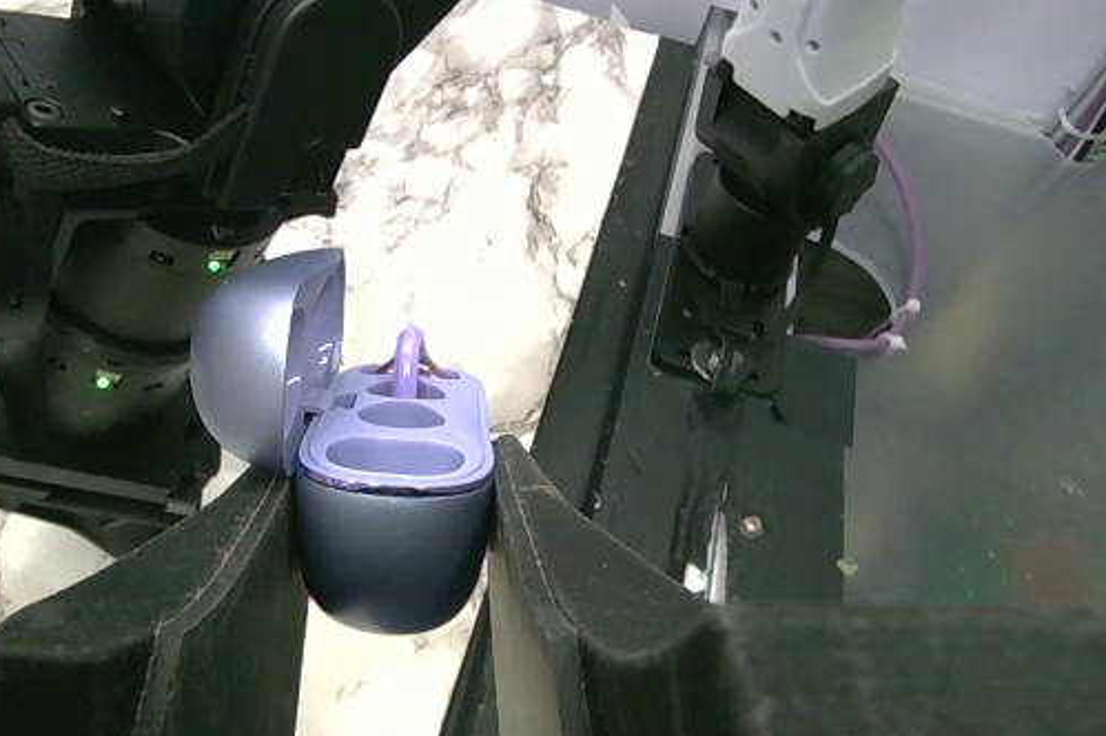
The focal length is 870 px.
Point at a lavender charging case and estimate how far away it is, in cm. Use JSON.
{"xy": [391, 471], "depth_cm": 11.5}
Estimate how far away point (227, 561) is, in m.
0.091
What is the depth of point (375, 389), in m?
0.142
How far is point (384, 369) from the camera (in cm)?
15.3
